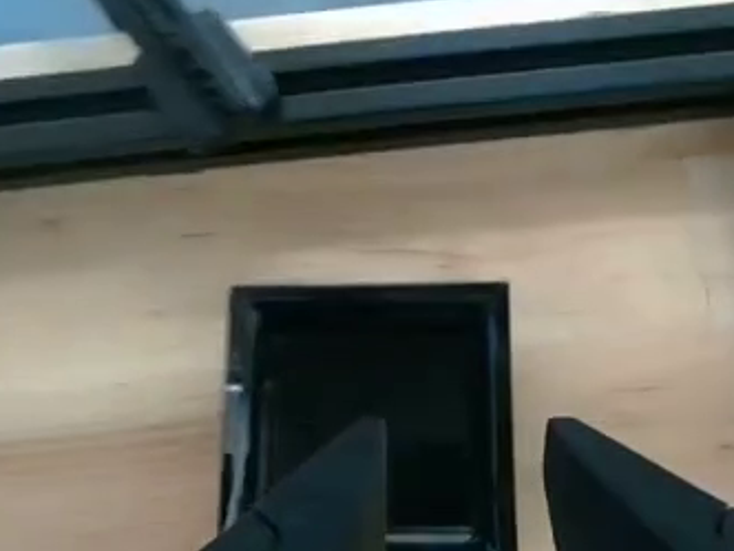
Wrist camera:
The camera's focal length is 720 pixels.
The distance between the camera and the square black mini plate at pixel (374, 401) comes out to 16 cm.
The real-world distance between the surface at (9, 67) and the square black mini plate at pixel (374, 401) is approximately 13 cm.
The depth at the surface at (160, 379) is 18 cm.
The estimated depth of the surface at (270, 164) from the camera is 19 cm.
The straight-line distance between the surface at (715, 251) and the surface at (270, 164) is 11 cm.
